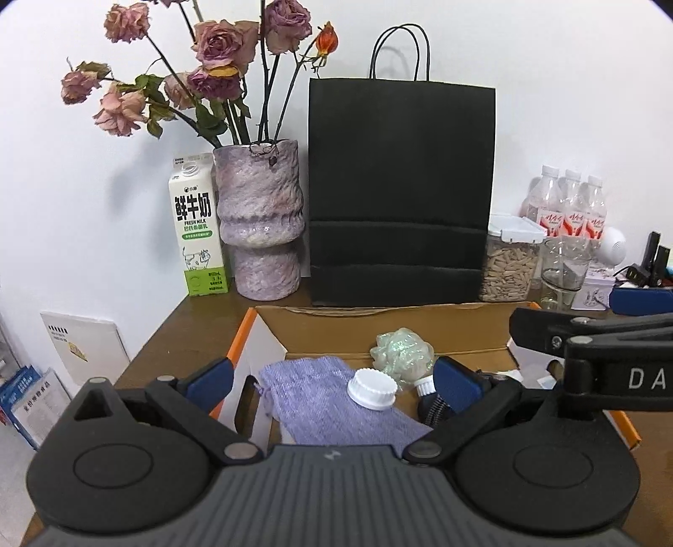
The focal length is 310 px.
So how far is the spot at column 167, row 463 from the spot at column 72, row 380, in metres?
1.334 metres
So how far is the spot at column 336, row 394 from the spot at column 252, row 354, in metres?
0.096 metres
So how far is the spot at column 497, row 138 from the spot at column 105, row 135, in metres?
0.785 metres
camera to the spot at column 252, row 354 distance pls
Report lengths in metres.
0.291 metres
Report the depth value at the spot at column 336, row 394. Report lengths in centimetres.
24.2 centimetres
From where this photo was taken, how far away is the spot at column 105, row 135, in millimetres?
492 millimetres
